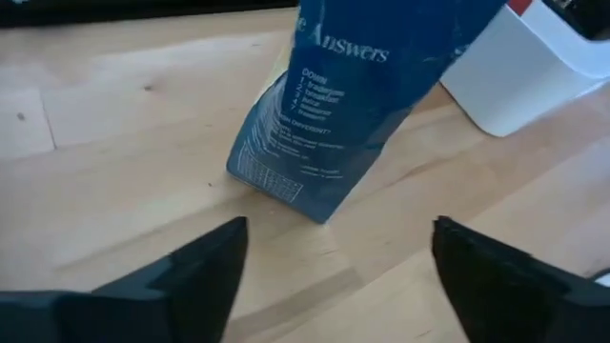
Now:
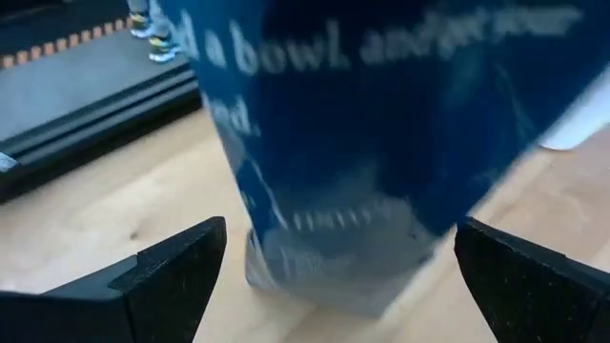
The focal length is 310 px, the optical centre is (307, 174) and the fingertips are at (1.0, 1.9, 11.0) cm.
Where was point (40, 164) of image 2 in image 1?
[54, 2]
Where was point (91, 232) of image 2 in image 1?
[111, 74]
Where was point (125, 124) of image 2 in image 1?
out of view
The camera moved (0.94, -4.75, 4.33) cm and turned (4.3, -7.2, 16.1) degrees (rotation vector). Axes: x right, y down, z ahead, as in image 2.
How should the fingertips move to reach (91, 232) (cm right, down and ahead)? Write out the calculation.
Same point in image 1: (111, 74)
Lens distortion: small
Corrected for the turn = (111, 74) rotated by (-4.3, 7.2, -16.1) degrees = (149, 153)
Parallax in y = 153 - 232 = -79 px
Pixels from centre = 153 - 174 = -21 px
Depth = (focal length * move down - pixels from centre * move ahead) / parallax = (310 * (-4.75) - (-21) * 4.33) / (-79) = (-1472.5 - (-90.93)) / (-79) = -1381.57 / (-79) = 17.5 cm
Right of the camera ≈ -12.4 cm
Down from the camera ≈ 3.3 cm
Offset = (right, down, depth) - fingertips = (-12.4, 3.3, 17.5) - (1.0, 1.9, 11.0) = (-13.4, 1.4, 6.5) cm
Between the fingers? no
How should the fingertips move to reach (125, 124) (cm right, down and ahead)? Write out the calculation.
Same point in image 1: out of view, so can't triangulate
Estimated depth ≈ 20.5 cm
Right of the camera ≈ -12.2 cm
Down from the camera ≈ -3.4 cm
Offset = (right, down, depth) - fingertips = (-12.2, -3.4, 20.5) - (1.0, 1.9, 11.0) = (-13.2, -5.3, 9.5) cm
Between the fingers? no
